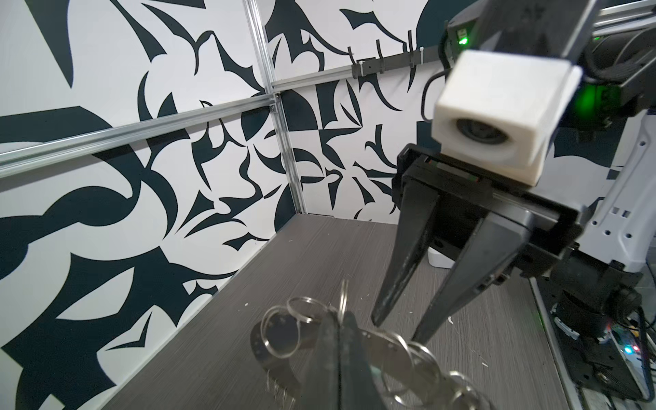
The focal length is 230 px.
The estimated depth of the surface at (294, 33) from the camera is 69.9cm.
In this image, the depth of the surface at (122, 210) is roughly 46.1cm.
The distance between the lens and the surface at (350, 230) is 77.0cm.
The depth of the surface at (399, 278) is 13.0cm.
From the lens, the surface at (367, 358) is about 7.0cm away.
Taking depth into account, the surface at (399, 278) and the surface at (350, 230) are 64.3cm apart.
In this image, the depth of the surface at (134, 353) is roughly 48.4cm.
